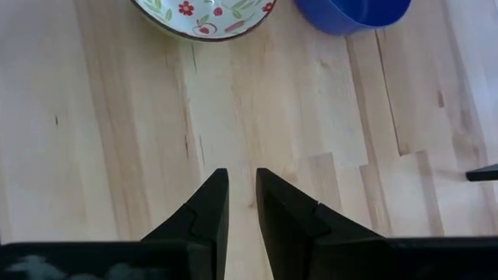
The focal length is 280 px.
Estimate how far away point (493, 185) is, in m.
0.346
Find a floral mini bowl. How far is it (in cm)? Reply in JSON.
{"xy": [210, 12], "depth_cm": 23.3}
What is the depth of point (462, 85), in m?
0.345
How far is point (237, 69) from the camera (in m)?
0.248
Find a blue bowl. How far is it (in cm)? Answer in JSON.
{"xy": [354, 7], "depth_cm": 29.9}
